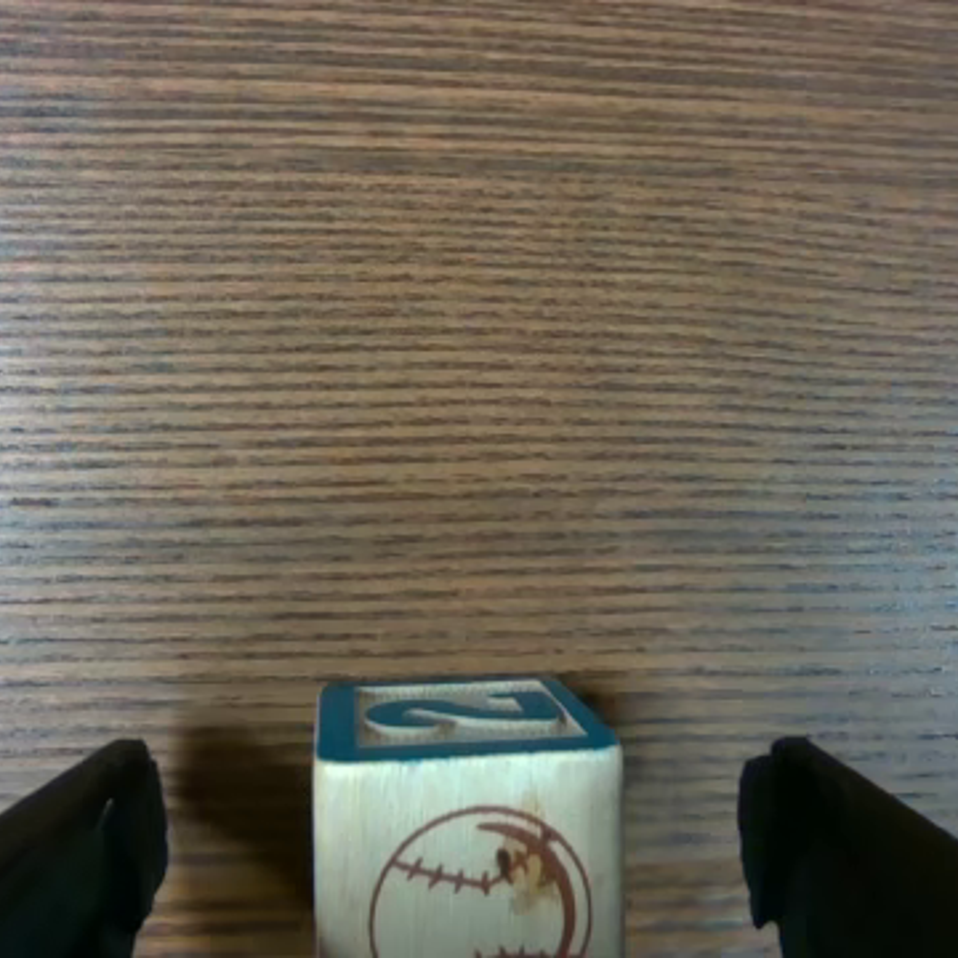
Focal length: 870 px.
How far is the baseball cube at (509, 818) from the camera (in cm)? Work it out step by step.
Physical span: about 2.8 cm
Edges: (315, 818), (621, 818)
Span in pixels = 621 - 315 = 306 px
Distance = focal length * physical span / span in pixels = 870 * 2.8 / 306 = 8.0 cm
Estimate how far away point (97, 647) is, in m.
0.103
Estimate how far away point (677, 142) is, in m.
0.113
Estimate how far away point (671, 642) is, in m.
0.112
